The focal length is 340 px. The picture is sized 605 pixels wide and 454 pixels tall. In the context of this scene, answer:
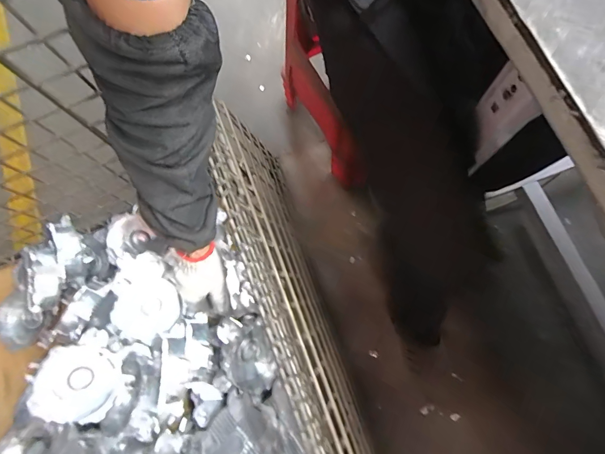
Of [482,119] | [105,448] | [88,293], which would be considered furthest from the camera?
[88,293]

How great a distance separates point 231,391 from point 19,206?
533 millimetres

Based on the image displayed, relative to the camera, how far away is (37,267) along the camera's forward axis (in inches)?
26.26

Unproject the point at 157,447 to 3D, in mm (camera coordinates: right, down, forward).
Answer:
(-245, 373, 584)

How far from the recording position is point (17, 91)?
42.8 centimetres

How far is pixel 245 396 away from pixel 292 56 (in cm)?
73.8

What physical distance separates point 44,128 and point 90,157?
9.6 cm

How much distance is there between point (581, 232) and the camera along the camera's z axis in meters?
0.984

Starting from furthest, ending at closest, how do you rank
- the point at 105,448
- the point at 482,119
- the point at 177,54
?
the point at 105,448, the point at 482,119, the point at 177,54

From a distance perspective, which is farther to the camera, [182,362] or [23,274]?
[23,274]

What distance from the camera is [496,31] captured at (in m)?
0.212

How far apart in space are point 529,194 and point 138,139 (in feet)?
2.980

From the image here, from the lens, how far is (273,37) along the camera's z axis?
115.8cm

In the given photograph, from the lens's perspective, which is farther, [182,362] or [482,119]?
[182,362]

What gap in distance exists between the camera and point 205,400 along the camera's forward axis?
2.234 feet

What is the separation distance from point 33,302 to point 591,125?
83.0cm

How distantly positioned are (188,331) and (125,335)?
173 millimetres

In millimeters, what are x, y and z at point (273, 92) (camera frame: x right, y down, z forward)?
(-91, -422, 1082)

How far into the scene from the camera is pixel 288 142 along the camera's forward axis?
104.6cm

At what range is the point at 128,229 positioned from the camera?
32.61 inches

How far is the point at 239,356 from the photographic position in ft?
2.149

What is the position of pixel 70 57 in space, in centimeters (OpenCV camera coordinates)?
(-27.8, -20.2, 41.5)
